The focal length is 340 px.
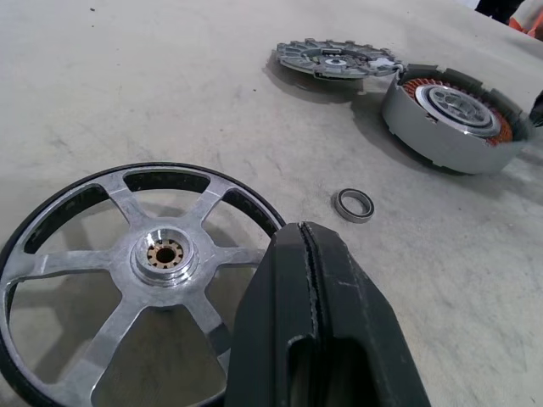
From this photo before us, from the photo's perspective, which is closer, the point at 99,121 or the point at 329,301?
the point at 329,301

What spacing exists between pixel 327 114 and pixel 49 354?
18.8 cm

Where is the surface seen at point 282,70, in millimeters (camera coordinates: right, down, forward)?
(8, -97, 240)

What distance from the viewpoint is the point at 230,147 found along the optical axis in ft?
0.570

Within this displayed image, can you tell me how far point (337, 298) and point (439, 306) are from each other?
0.323 ft

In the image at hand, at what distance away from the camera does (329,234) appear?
8.7 centimetres

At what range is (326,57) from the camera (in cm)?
23.9

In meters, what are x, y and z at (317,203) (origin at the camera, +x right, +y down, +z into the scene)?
(0.022, -0.001, 0.162)

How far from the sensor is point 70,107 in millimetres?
168

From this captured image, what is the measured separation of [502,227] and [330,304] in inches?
6.67

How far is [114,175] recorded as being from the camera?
4.18 inches

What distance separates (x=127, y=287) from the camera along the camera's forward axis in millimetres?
86

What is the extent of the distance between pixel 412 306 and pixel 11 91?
0.216 metres

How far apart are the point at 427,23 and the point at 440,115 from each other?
0.299 metres

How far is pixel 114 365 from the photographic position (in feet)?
0.316

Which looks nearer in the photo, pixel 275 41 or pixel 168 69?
pixel 168 69

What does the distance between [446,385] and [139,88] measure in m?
0.204

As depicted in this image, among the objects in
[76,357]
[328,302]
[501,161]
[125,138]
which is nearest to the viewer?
[328,302]

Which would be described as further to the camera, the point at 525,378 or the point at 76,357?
the point at 525,378

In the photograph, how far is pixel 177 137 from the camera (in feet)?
0.556

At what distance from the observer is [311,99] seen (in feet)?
0.735

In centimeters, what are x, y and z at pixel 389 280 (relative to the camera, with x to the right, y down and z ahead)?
(5.0, 3.2, 14.1)

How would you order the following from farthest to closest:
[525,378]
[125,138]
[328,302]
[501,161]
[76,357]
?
[501,161] > [125,138] > [525,378] > [76,357] > [328,302]
